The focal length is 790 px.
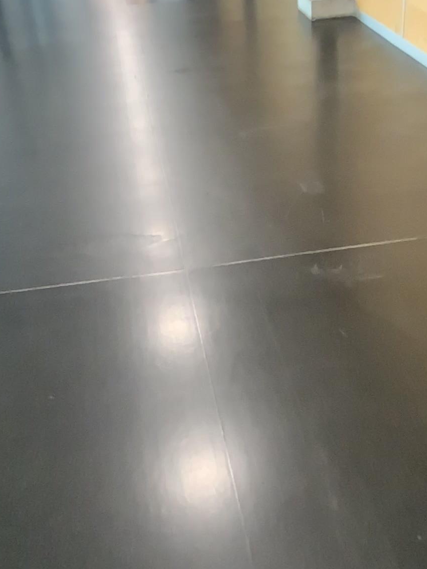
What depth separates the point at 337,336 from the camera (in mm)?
2612

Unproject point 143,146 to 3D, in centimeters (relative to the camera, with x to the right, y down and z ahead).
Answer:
(-38, -76, 433)

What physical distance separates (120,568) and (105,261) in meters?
1.57

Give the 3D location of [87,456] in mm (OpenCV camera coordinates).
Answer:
(-350, 476, 2197)

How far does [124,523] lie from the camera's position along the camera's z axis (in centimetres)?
197

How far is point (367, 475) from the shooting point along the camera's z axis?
2.04 meters

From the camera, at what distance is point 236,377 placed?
2.45 m

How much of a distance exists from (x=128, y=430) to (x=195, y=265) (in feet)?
3.24

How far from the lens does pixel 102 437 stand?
89.1 inches

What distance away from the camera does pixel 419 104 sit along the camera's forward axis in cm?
464

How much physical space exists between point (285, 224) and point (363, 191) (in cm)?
48

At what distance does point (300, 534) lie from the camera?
1885mm

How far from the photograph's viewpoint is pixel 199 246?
3.26 meters

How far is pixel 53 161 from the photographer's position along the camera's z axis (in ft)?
13.9

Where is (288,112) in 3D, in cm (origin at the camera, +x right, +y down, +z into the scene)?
(44, -101, 464)
